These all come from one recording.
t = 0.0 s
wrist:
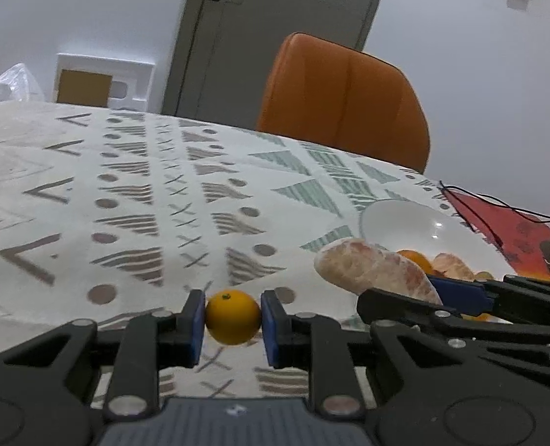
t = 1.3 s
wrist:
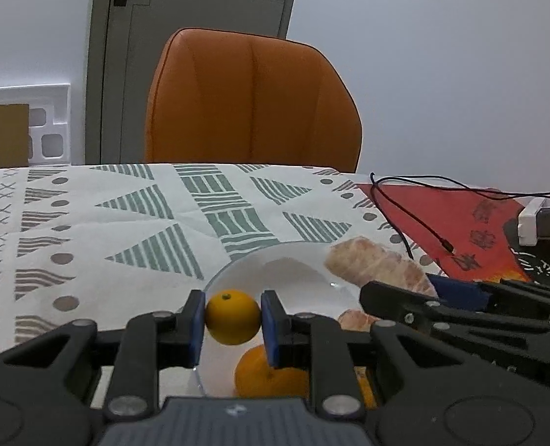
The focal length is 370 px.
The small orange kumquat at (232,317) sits 0.13m from the camera.
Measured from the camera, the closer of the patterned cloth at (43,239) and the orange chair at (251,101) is the patterned cloth.
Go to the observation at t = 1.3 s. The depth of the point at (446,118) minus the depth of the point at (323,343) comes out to 0.81m.
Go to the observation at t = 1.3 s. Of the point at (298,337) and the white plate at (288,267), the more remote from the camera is the white plate at (288,267).
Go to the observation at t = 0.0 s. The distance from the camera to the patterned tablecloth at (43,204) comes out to 0.24m.
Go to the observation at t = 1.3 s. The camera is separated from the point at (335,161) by 0.77m.
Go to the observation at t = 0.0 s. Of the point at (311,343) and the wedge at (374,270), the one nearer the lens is the point at (311,343).
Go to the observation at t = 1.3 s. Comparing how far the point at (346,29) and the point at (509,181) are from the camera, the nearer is the point at (509,181).
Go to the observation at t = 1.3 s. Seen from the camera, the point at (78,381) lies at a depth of 0.07m.
